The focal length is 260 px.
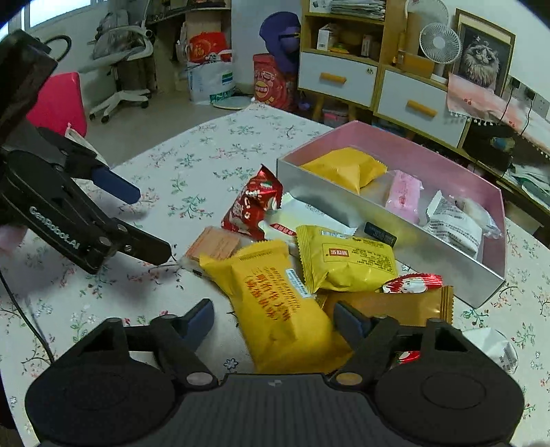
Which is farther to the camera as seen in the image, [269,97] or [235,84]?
[235,84]

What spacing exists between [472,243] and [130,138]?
156.6cm

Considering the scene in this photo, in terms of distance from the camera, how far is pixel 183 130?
1222 mm

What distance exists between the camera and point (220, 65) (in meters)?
1.272

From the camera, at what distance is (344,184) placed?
0.818 ft

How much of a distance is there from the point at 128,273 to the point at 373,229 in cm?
22.9

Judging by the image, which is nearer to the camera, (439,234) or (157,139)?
(439,234)

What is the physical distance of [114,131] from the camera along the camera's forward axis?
4.252ft

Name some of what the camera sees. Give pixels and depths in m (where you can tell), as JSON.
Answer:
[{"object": "large yellow bag", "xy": [278, 303], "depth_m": 0.148}, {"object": "red packet", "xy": [253, 206], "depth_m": 0.218}, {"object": "pink chair", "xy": [58, 103]}, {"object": "white packet", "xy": [492, 347]}, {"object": "pink-lined box", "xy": [424, 250], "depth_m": 0.195}, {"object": "gold packet", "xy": [388, 306], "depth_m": 0.154}]

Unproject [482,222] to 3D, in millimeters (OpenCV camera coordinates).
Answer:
(216, -22, 203)

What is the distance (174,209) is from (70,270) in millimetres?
138

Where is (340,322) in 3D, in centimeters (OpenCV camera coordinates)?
(3.4, 4.3, 13.0)

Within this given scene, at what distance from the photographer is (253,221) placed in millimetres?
222

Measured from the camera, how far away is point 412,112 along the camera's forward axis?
2.625 ft

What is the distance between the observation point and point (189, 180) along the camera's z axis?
0.308m

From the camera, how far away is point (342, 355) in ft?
0.454

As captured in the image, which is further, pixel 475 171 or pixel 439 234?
pixel 475 171

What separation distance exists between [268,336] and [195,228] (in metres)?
0.147
